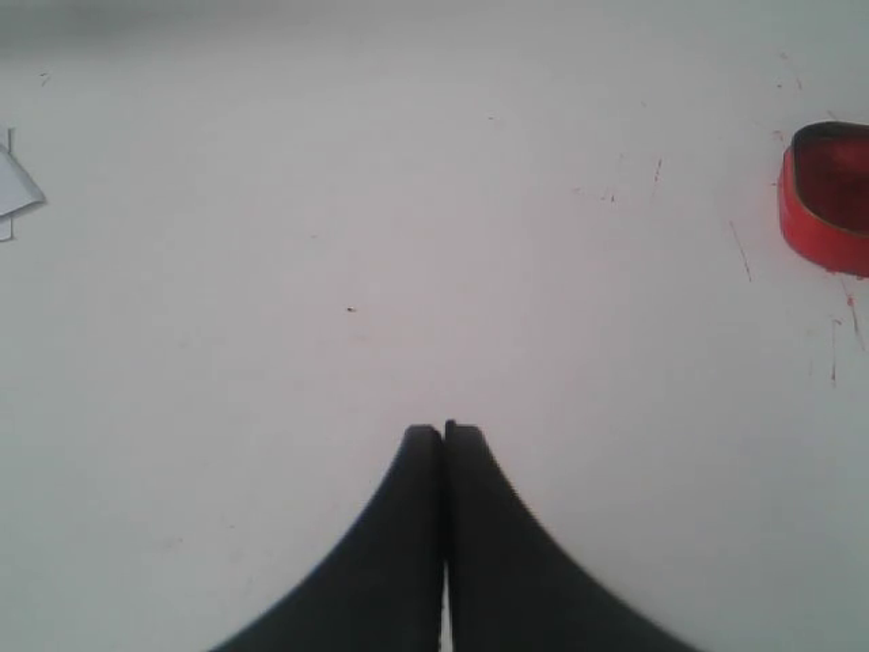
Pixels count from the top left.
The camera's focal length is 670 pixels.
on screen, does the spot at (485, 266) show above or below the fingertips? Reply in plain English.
The spot at (485, 266) appears above the fingertips in the image.

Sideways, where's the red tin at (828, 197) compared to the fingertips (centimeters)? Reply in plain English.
Measured sideways from the fingers, the position of the red tin at (828, 197) is 18.6 cm to the right.

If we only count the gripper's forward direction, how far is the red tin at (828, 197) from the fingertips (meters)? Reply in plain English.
The gripper's remaining advance to be level with the red tin at (828, 197) is 0.216 m.

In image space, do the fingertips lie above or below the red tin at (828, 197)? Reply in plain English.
In the image, the fingertips are below the red tin at (828, 197).

